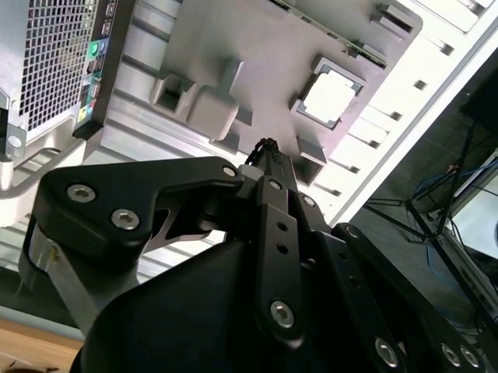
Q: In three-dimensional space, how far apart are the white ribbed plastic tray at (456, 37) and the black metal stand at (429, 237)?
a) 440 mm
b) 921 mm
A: b) 921 mm
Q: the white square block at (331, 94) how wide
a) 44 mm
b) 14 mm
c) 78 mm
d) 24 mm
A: a) 44 mm
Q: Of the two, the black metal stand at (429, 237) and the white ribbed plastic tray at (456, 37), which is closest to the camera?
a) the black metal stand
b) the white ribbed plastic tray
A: b) the white ribbed plastic tray
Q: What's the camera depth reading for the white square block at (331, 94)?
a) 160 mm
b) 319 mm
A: b) 319 mm
